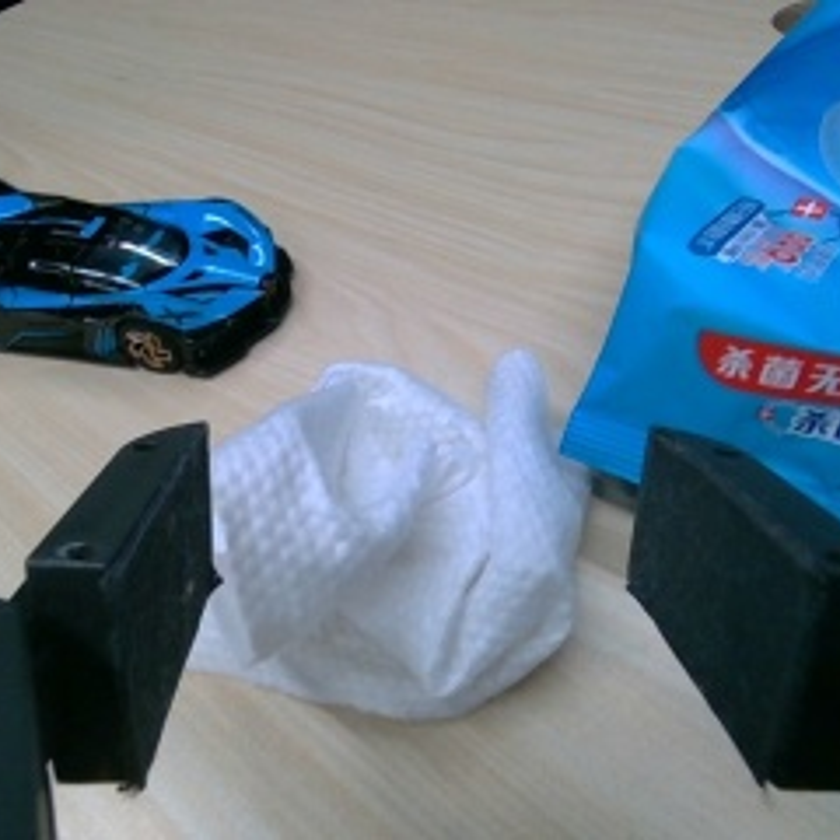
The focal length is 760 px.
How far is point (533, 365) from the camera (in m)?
0.193
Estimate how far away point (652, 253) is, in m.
0.160
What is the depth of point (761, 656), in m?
0.073
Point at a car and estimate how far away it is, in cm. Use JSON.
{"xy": [145, 285], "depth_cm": 25.3}
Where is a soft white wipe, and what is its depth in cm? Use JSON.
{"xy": [397, 509], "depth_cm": 15.1}
